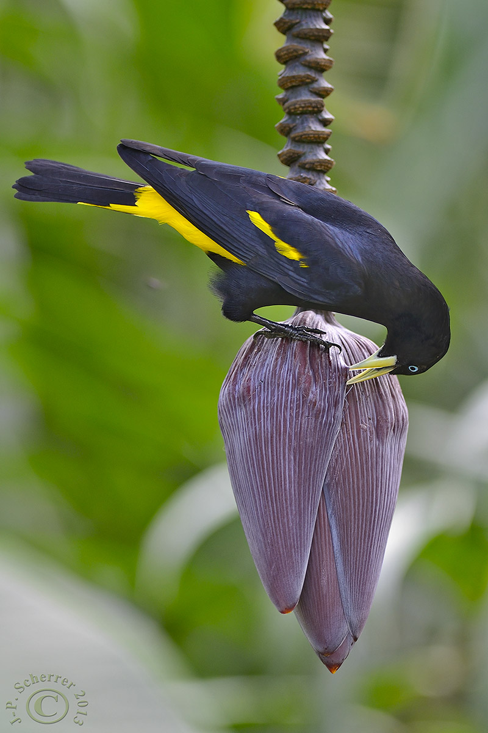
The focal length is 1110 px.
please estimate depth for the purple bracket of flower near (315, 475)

54.6 cm.

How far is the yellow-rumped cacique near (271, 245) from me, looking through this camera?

62.1 cm.

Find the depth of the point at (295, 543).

54.8 cm.

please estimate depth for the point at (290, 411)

55.2 cm.

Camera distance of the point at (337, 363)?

56.5 cm.

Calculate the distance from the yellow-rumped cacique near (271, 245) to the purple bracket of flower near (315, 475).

14.3 cm.

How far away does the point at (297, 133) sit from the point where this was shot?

56.2 cm.

